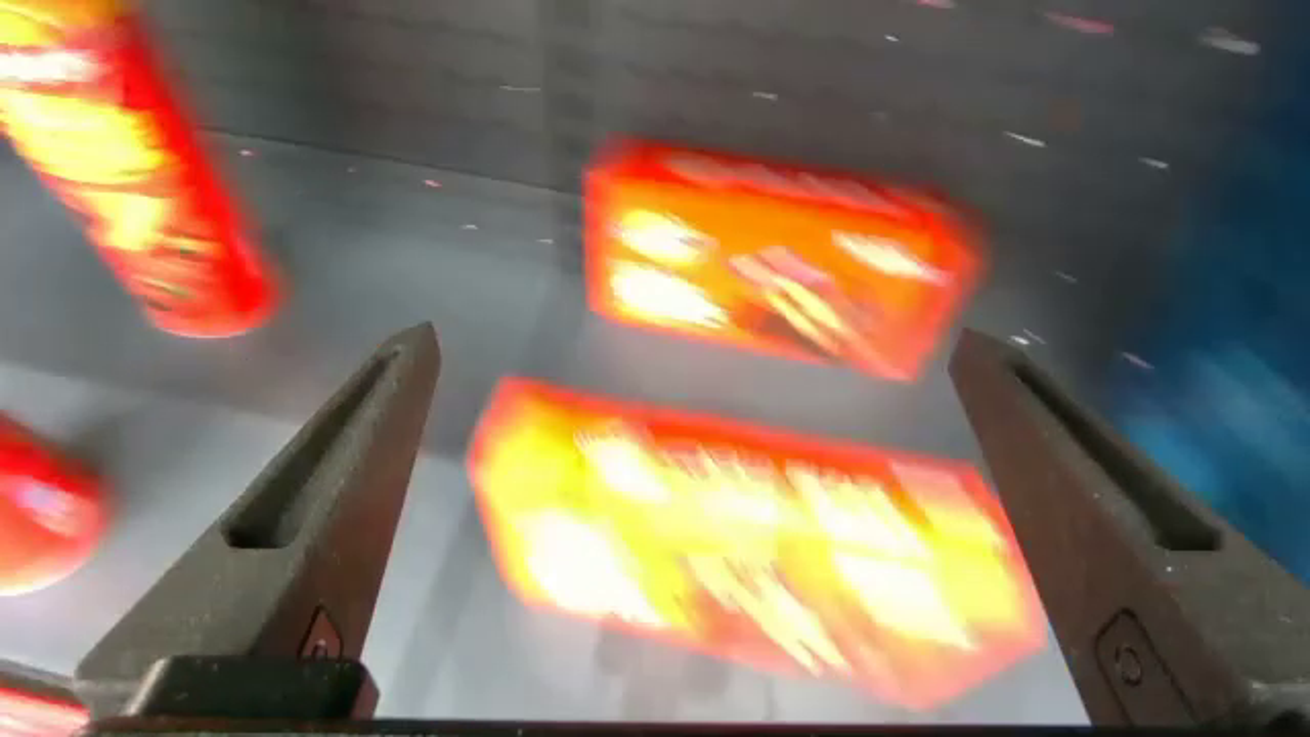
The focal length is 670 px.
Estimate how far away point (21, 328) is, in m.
0.403
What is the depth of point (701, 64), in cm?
34.5
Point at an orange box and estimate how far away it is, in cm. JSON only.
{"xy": [784, 258], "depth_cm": 38.0}
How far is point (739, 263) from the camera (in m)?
0.386
